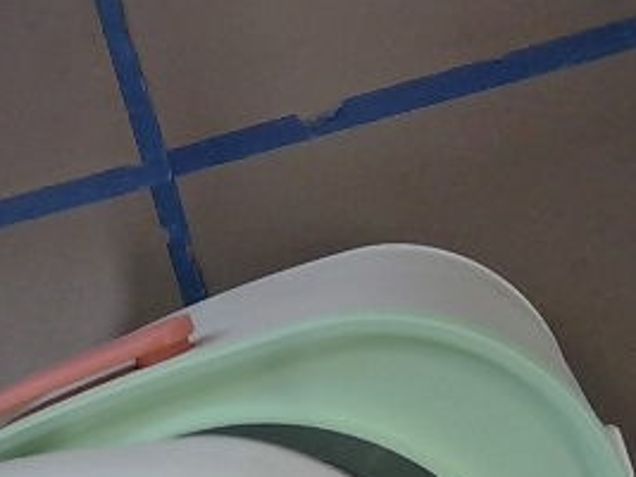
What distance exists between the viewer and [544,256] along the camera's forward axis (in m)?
0.391

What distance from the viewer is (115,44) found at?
0.396 m

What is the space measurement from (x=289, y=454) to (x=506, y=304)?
182 millimetres

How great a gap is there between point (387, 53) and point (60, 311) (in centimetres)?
15.4

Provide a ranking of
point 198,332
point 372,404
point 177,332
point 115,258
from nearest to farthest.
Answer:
point 372,404, point 177,332, point 198,332, point 115,258

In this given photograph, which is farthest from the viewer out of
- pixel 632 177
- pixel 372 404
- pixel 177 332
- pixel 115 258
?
pixel 115 258

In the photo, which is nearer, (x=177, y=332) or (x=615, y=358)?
(x=177, y=332)

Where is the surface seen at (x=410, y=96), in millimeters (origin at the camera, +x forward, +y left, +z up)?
(387, -32, 49)

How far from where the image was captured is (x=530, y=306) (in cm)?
38.7

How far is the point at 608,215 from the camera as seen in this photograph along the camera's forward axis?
38.6 cm

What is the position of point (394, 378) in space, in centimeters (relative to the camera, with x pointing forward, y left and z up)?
(23.9, -1.7, -3.0)

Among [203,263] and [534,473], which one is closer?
[534,473]

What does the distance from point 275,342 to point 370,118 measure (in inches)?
6.45

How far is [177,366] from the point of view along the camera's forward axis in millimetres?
247

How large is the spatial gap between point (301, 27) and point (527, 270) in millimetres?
116

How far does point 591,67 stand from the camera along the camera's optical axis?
0.379 meters

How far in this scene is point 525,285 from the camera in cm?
39.3

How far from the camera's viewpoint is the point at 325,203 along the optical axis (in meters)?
0.397

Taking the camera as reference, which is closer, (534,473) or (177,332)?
(534,473)

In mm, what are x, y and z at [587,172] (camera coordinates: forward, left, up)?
(385, -93, 22)

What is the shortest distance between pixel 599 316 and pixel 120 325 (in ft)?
0.576

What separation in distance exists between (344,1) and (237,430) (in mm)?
182

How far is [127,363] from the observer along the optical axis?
10.64 inches
